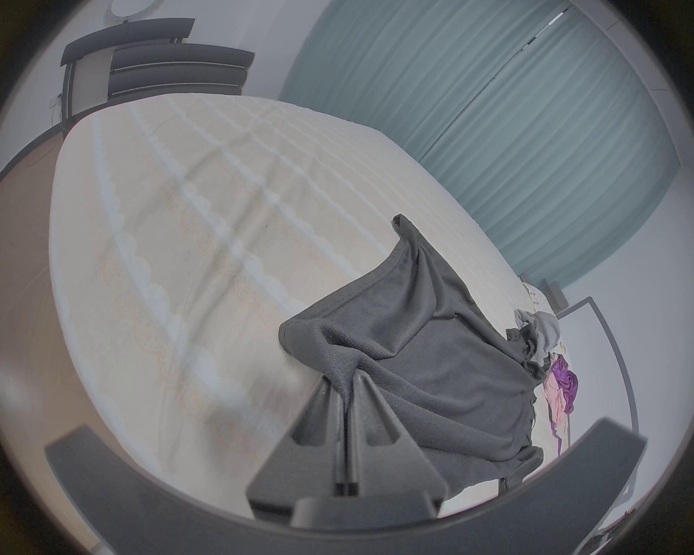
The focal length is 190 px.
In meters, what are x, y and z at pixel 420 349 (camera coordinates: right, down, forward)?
(0.079, 0.077, 0.183)

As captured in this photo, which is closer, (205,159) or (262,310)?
(262,310)

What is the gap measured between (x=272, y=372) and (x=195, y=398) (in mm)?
52

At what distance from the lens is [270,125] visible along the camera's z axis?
0.299 meters

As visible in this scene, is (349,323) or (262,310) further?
(349,323)

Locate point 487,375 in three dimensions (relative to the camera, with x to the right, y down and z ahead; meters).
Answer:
(0.220, 0.154, 0.227)

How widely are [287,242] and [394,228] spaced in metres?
0.197

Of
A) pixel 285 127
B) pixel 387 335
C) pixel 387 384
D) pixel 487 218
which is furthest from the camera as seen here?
pixel 487 218

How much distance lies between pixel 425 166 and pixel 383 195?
128.3cm

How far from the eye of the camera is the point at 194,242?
0.124 meters

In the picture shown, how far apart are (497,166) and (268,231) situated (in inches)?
64.25

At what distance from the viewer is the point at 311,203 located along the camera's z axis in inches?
8.86

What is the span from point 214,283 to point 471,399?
305 millimetres

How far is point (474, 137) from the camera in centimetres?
98.0

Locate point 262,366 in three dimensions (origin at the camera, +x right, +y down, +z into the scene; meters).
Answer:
(-0.055, 0.059, 0.110)

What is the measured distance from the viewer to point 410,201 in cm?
43.4

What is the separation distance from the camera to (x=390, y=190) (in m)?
0.401

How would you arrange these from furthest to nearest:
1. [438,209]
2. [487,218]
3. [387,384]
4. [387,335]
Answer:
[487,218] > [438,209] > [387,335] > [387,384]

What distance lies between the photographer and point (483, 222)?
4.162 ft

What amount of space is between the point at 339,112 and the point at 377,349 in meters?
1.949

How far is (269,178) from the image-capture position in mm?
209

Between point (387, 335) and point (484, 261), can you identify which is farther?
point (484, 261)

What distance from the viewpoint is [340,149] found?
0.398m
